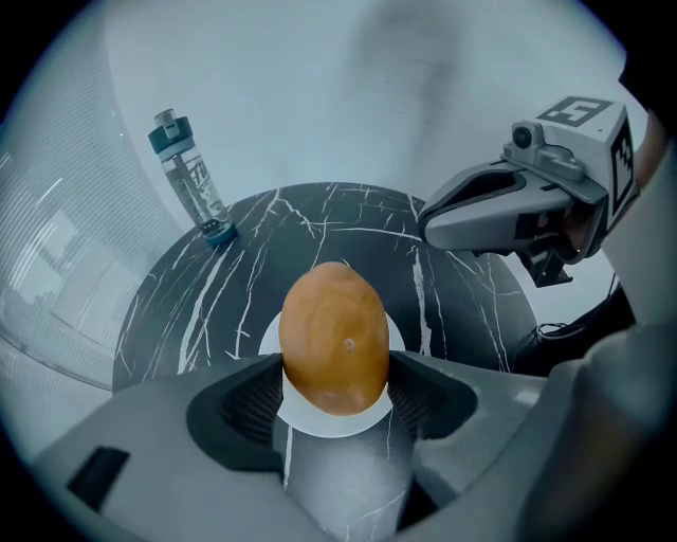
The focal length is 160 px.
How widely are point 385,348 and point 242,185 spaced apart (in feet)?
2.975

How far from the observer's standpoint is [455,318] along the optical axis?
177 mm

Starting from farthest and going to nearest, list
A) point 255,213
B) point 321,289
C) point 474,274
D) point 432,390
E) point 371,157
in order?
point 371,157, point 255,213, point 474,274, point 321,289, point 432,390

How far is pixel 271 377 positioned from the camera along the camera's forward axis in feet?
0.216

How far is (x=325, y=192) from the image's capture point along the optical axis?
392mm

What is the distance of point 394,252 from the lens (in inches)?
9.82

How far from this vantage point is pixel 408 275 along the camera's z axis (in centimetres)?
22.1

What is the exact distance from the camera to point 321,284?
0.080 meters

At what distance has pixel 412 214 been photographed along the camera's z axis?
0.318 meters

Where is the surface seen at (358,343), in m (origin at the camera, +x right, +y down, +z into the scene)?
(0.009, 0.032, 0.067)

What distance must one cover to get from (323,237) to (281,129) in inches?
18.97

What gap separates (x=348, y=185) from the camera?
1.353 ft

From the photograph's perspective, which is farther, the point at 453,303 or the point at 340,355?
the point at 453,303

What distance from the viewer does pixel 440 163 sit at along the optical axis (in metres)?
0.352

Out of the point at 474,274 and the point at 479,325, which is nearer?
the point at 479,325

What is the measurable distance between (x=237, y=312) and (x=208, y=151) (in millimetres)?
879

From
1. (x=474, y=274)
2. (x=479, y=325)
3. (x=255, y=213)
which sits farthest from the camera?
(x=255, y=213)

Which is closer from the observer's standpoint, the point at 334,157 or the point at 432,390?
the point at 432,390

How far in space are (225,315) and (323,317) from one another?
0.629ft

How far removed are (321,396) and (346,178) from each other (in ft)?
1.921

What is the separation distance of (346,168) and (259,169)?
15.24 inches

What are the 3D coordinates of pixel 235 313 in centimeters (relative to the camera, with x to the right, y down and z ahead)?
(-13.9, 5.7, 18.9)

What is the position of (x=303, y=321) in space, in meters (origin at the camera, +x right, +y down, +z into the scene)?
(-0.017, 0.024, 0.073)
